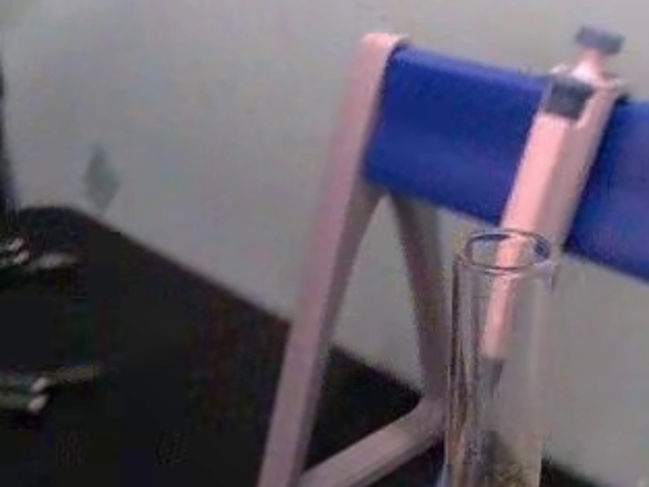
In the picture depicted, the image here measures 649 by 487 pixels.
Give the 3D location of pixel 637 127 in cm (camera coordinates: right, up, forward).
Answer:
(12.3, 4.6, 30.8)

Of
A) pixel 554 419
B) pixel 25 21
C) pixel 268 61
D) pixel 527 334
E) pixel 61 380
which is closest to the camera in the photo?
pixel 527 334

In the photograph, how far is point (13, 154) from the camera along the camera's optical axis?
40.23 inches

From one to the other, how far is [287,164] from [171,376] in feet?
0.60

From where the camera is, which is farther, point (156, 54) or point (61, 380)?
point (156, 54)

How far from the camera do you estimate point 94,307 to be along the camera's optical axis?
2.350 feet

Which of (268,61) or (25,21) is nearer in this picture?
(268,61)

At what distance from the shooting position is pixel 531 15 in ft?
1.50

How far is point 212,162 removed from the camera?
73.4cm

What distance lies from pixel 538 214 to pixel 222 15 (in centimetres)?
42.9

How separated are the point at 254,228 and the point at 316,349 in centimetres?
29.4

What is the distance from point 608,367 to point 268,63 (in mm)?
346

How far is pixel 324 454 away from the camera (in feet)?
1.75

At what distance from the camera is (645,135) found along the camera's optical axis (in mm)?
306

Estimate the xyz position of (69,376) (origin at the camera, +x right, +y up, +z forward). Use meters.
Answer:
(-0.120, -0.064, 0.410)

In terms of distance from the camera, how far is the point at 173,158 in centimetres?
77.6

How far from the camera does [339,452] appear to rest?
537 mm

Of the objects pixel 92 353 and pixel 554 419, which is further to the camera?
pixel 92 353

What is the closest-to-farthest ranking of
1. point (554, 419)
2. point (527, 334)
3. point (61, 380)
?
point (527, 334) → point (61, 380) → point (554, 419)

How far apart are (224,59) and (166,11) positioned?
0.08 m

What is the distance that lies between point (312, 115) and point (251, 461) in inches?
10.07

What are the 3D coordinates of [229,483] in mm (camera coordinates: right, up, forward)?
(-56, -146, 504)

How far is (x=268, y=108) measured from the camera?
2.162 feet
